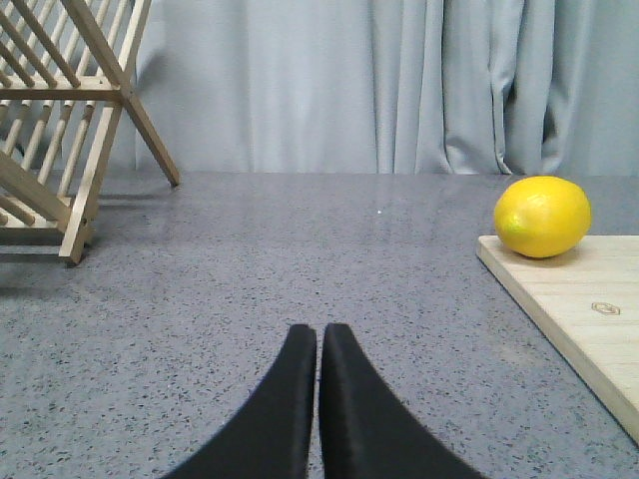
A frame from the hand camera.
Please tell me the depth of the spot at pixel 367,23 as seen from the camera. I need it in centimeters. Estimated at 70.3 centimeters.
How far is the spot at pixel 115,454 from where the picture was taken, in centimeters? About 22.7 centimeters from the camera.
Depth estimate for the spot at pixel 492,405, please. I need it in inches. Its depth is about 10.2 inches.
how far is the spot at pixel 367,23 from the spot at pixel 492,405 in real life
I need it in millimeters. It's about 582 millimeters.
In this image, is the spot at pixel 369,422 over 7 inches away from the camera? no
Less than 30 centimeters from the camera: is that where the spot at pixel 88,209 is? no
